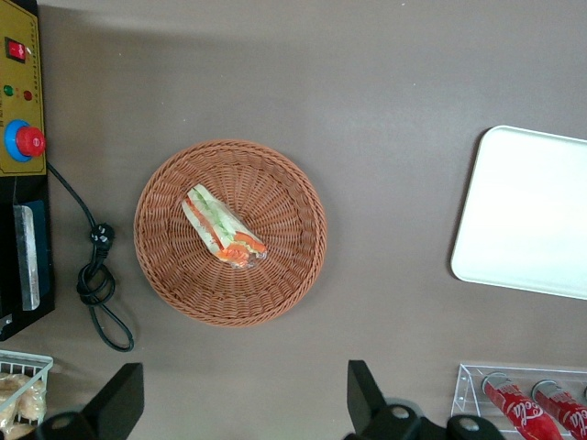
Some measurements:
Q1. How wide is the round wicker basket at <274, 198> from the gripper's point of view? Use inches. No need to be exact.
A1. 11

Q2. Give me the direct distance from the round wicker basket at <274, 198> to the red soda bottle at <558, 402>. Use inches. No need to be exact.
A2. 23

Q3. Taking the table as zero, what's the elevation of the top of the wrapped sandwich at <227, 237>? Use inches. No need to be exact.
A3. 3

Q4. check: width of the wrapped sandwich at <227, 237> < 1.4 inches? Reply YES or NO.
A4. NO

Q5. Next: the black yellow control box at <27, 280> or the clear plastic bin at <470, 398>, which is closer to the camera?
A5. black yellow control box

